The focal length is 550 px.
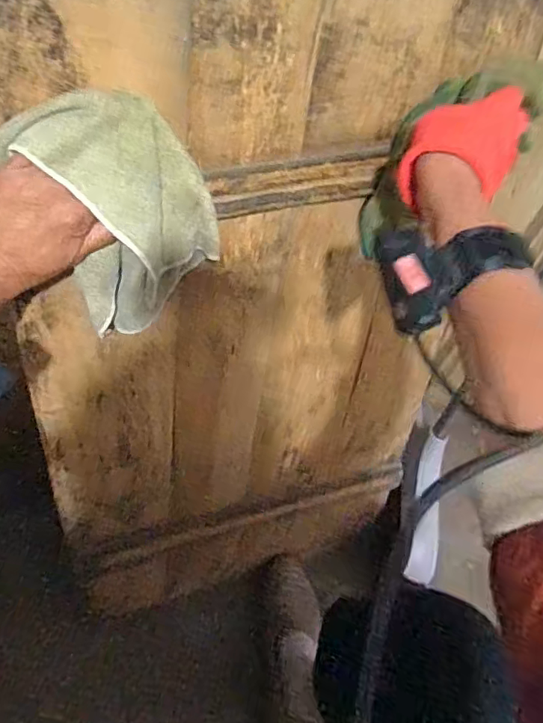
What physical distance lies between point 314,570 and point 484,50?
2.731 ft

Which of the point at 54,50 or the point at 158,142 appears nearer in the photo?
the point at 54,50

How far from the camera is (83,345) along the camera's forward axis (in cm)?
52.9

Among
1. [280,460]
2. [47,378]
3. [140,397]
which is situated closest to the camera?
[47,378]

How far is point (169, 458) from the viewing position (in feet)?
2.351

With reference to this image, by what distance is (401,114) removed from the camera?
0.496m

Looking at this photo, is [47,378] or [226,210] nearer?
[226,210]

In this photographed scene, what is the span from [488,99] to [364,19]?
0.120 meters

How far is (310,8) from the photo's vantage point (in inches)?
15.52

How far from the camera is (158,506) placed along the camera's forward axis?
0.783 metres

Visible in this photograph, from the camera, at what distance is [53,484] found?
2.175 ft

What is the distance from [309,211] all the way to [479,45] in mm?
211

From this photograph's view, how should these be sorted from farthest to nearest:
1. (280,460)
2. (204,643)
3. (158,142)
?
1. (204,643)
2. (280,460)
3. (158,142)

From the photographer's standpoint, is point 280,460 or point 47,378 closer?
point 47,378

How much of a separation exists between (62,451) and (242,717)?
52.1 centimetres

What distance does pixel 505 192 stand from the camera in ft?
2.462

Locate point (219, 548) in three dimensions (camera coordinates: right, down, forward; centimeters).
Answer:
(-9.3, 29.0, 95.0)

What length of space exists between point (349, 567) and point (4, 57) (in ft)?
3.139

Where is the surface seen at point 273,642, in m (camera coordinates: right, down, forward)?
(-0.009, 0.411, 0.930)

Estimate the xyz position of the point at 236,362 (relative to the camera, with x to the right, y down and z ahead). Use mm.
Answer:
(-44, -3, 643)

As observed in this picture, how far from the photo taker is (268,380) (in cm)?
69.2

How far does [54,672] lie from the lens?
854 mm

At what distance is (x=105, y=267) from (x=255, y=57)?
207mm
